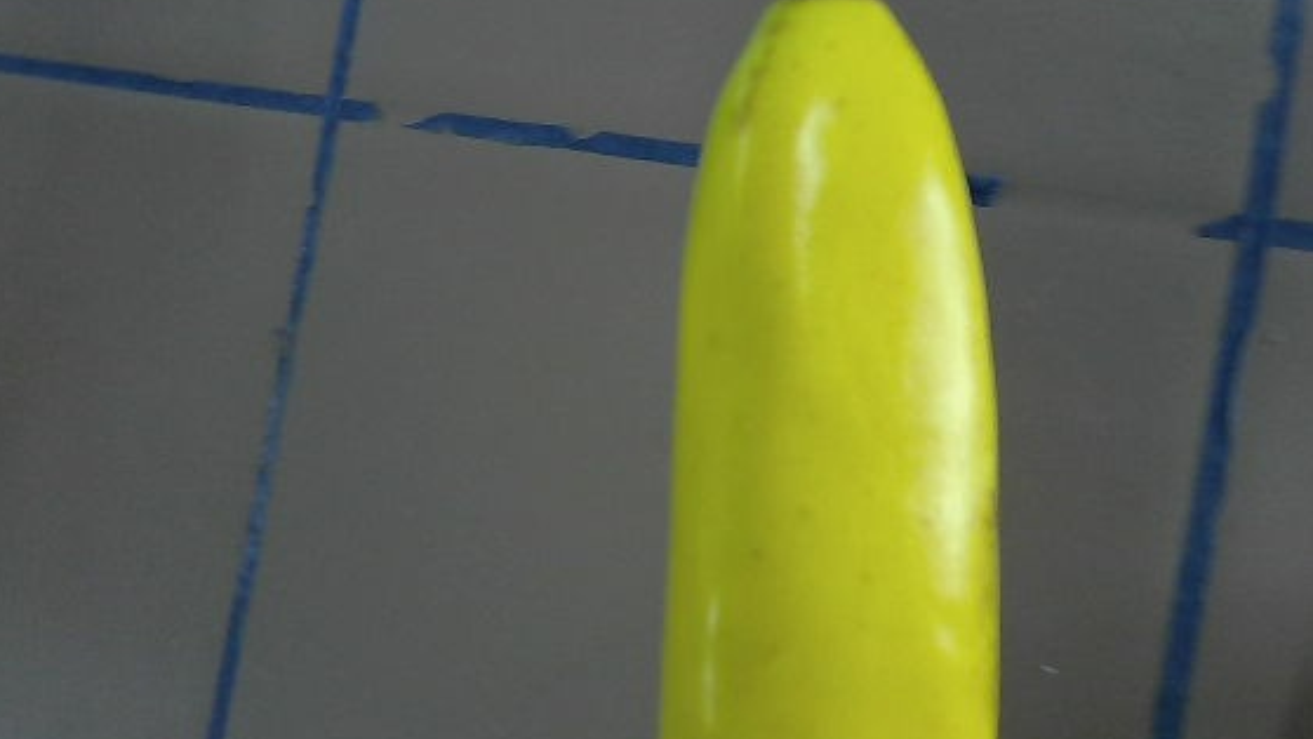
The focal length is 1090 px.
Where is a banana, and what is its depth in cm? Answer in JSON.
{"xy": [829, 709], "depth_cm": 11.2}
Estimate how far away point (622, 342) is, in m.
0.46
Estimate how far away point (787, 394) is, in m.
0.12
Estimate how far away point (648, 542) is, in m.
0.45
